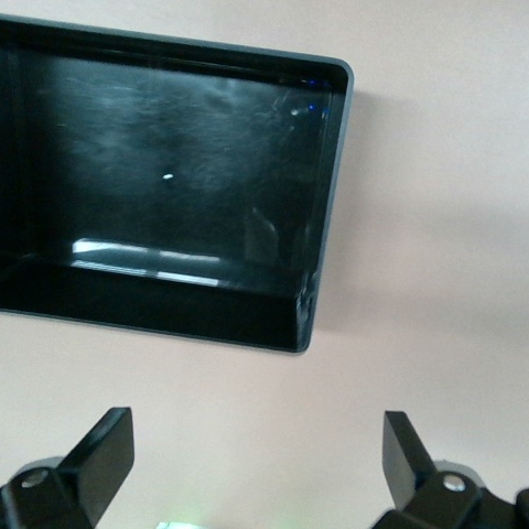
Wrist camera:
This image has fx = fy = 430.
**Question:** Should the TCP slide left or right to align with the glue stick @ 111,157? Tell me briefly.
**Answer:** I don't see a glue stick.

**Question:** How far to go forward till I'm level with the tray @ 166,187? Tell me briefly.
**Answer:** The approach-axis offset between the TCP and the tray @ 166,187 is 0.289 m.

